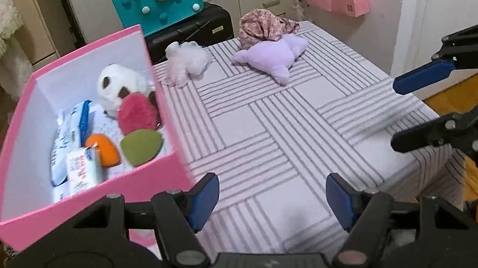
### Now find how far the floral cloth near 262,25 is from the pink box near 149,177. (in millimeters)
313

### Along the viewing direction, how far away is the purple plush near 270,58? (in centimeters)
40.2

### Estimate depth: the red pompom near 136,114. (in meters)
0.315

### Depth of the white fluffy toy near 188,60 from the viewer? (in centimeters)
40.6

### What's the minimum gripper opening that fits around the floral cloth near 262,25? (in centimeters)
5.4

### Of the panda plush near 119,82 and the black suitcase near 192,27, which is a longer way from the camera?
black suitcase

